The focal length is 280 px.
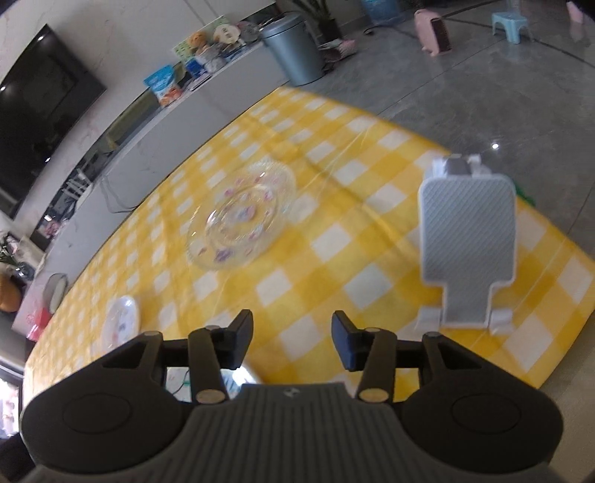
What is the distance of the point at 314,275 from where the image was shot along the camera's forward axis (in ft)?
0.755

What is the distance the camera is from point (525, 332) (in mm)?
128

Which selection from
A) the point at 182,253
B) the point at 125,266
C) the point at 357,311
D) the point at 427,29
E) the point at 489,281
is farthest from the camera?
the point at 427,29

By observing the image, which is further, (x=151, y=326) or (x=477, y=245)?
(x=151, y=326)

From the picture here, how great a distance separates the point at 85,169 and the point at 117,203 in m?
0.377

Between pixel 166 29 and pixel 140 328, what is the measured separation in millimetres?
1744

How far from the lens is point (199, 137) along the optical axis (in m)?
1.485

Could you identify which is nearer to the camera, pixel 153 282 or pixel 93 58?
pixel 153 282

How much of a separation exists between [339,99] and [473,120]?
0.613 m

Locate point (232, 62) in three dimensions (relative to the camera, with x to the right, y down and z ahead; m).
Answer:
(-0.341, -1.059, 1.288)

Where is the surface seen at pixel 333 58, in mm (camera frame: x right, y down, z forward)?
(228, -1107, 1325)

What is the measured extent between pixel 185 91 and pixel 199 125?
0.259m

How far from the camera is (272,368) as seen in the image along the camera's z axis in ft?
0.667

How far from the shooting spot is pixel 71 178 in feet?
4.545

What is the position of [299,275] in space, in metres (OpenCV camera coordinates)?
(0.005, 0.021, 0.237)

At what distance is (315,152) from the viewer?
1.034 feet

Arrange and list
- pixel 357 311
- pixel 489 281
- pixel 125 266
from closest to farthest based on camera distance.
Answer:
pixel 489 281
pixel 357 311
pixel 125 266

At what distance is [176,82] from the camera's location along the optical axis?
1.382 m

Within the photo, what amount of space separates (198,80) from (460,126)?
4.688 feet

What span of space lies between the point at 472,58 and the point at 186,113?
1.542m

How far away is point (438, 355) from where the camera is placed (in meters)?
0.072

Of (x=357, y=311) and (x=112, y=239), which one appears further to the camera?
(x=112, y=239)

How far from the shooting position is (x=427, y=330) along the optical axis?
164 millimetres
